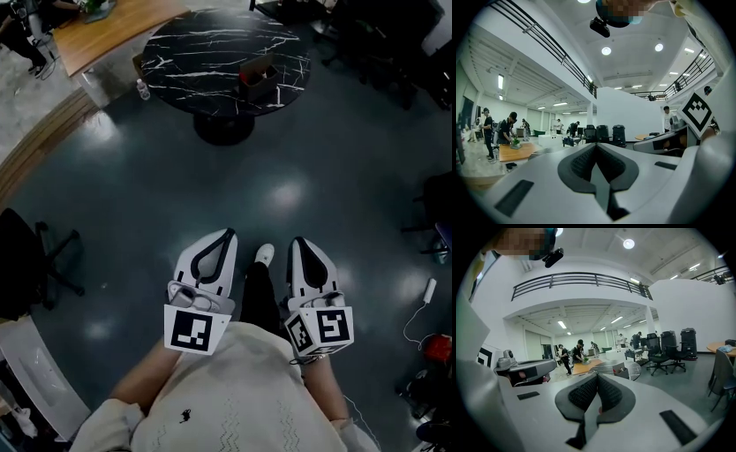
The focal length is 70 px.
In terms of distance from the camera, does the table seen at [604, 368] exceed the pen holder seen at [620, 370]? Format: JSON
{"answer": true}

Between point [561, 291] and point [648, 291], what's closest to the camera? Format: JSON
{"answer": "point [561, 291]"}

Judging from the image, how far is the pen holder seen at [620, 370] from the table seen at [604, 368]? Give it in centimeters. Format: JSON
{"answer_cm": 46}

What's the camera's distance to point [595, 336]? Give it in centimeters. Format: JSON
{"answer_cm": 645}

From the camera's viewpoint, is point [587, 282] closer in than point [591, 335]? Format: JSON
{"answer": true}

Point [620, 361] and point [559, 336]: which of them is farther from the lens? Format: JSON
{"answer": "point [559, 336]"}

